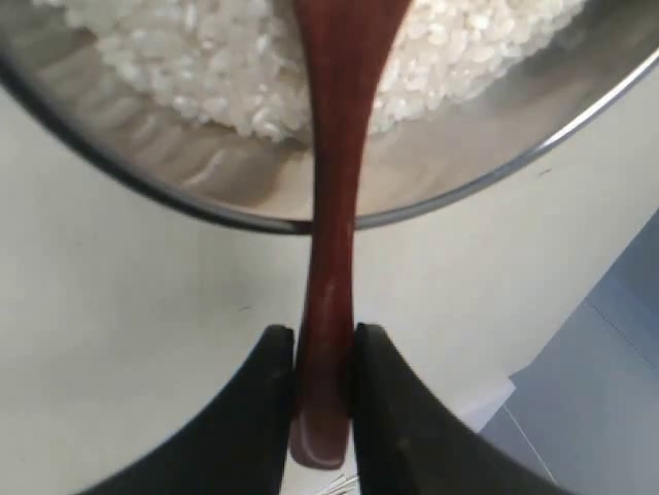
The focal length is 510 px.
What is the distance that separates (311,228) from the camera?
9.7 centimetres

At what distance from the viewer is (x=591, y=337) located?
0.795 m

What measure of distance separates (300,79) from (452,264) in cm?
23.1

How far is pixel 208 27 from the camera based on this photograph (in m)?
0.081

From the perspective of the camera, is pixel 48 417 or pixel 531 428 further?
pixel 531 428

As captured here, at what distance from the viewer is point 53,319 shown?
18.2 centimetres

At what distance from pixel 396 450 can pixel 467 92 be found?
84 millimetres

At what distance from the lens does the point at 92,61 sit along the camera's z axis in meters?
0.073

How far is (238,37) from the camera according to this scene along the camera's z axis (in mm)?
85

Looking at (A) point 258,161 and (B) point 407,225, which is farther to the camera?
(B) point 407,225

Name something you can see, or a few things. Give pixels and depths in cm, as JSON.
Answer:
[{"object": "bowl", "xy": [155, 180], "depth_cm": 7.1}, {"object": "reddish-brown wooden spoon", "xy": [332, 237], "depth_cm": 9.6}]

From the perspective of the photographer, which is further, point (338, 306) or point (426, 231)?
point (426, 231)

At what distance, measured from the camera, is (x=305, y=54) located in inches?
3.38

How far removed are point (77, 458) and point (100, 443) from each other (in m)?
0.014

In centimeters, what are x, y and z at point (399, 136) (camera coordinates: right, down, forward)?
(1.6, -2.1, 11.8)

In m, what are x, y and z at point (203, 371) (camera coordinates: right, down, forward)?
(-0.064, 0.075, 0.263)

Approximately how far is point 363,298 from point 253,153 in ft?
0.654

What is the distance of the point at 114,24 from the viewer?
2.85 inches
